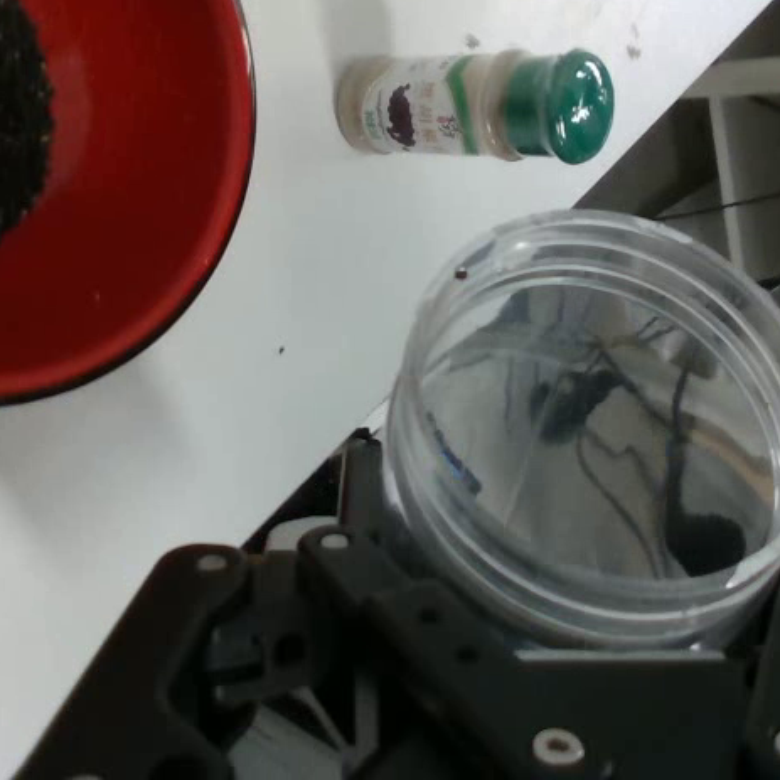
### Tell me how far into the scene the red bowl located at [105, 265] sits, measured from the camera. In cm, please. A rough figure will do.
Approximately 30 cm.

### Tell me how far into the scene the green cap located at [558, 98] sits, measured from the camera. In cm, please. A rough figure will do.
Approximately 33 cm.

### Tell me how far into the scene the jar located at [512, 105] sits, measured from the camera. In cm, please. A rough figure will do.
Approximately 34 cm.

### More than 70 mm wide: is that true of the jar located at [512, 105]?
No.

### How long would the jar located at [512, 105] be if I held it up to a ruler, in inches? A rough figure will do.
Approximately 4 in.

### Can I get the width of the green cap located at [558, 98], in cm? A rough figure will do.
Approximately 4 cm.

